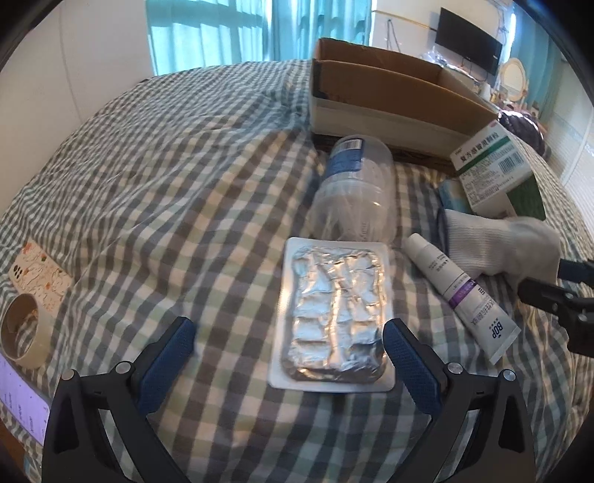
Prompt: does the spot at pixel (405, 137) sit closer to the lens than the spot at pixel (328, 391) does
Response: no

Prompt: Camera-wise, the spot at pixel (224, 171) or the spot at pixel (220, 421), which is closer?
Response: spot at pixel (220, 421)

Prompt: Pick the nearer of the spot at pixel (256, 421) and the spot at pixel (247, 310).
Response: spot at pixel (256, 421)

Prompt: depth of the spot at pixel (383, 205)
Give it in mm. Leave out the unit.
Response: 149

Prompt: Find the distance between the spot at pixel (256, 421) and the spot at pixel (220, 421). Give it in mm. Leave out the unit.
Response: 18

